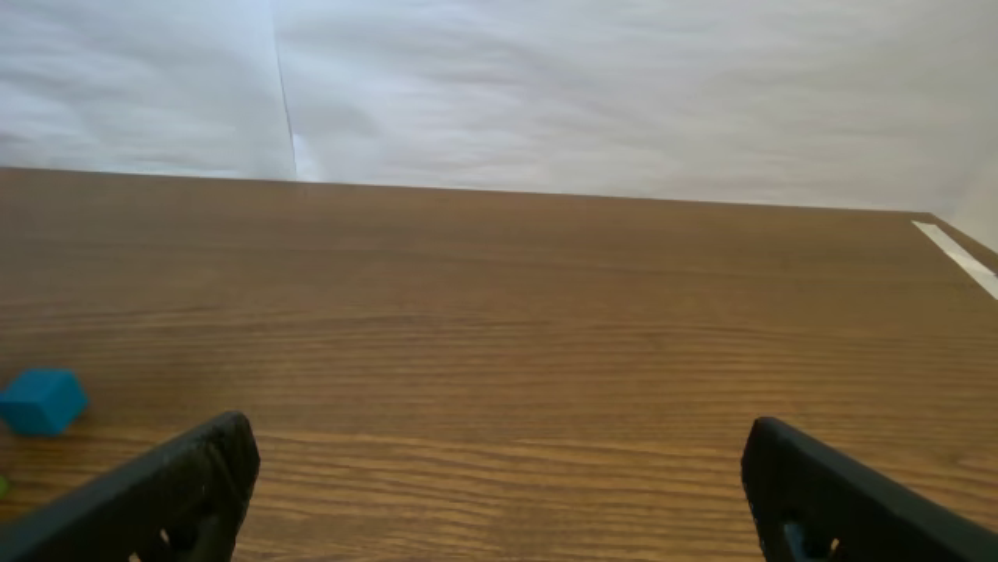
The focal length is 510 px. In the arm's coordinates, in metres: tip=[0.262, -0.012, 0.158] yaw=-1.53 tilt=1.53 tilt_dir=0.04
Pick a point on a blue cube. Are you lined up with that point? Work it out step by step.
Blue cube: pixel (41, 400)
Where the gripper would land, going straight down: below the picture
Offset right in the picture ≈ -0.256 m
Offset up in the picture ≈ 0.141 m
Picture right, in the arm's axes = (cos(yaw), sin(yaw)) = (cos(-1.53), sin(-1.53)) = (0.041, -0.999)
Picture up, in the arm's axes = (-sin(yaw), cos(yaw)) = (0.999, 0.041)
Move = offset right × picture right + offset up × picture up = -0.256 × (0.041, -0.999) + 0.141 × (0.999, 0.041) = (0.130, 0.262) m
New position = tip + move = (0.262, -0.012) + (0.130, 0.262) = (0.392, 0.250) m
Length of the move = √(0.130² + 0.262²) = 0.292 m
Lined up (within 0.02 m)? 0.292 ≥ 0.02, so no
